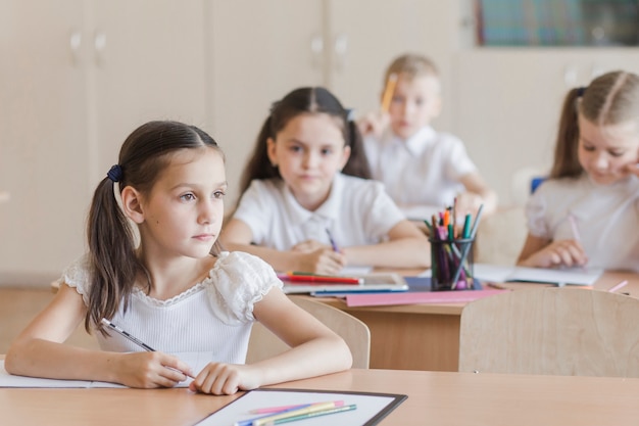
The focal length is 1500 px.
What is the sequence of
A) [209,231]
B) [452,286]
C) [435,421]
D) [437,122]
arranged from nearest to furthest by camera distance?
[435,421] → [209,231] → [452,286] → [437,122]

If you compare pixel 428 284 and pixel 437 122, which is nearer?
pixel 428 284

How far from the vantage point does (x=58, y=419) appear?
6.40ft

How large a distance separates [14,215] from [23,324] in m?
1.32

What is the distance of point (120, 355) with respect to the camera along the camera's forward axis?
88.7 inches

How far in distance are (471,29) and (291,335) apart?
16.0 ft

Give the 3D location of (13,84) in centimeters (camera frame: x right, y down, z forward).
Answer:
(-153, -65, 754)

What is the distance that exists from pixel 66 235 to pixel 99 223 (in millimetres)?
5128

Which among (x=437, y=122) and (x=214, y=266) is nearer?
(x=214, y=266)

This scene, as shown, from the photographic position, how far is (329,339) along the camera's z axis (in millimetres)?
2326

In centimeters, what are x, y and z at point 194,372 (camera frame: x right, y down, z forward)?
(-20, 26, 246)

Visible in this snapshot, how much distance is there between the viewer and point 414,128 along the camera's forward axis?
606 cm

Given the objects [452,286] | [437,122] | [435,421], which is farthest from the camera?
[437,122]

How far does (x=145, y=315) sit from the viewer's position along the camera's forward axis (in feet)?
8.57

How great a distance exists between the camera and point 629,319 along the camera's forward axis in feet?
8.68

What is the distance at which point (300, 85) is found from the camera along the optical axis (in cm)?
724

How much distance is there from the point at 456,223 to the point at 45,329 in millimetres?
1405

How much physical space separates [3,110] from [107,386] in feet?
18.3

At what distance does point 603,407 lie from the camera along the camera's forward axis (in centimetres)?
198

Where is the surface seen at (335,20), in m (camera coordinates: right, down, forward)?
(0.07, -0.91, 7.12)

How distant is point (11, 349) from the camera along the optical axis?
2365 millimetres

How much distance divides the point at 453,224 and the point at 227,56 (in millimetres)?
4011

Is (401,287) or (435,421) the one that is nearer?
(435,421)
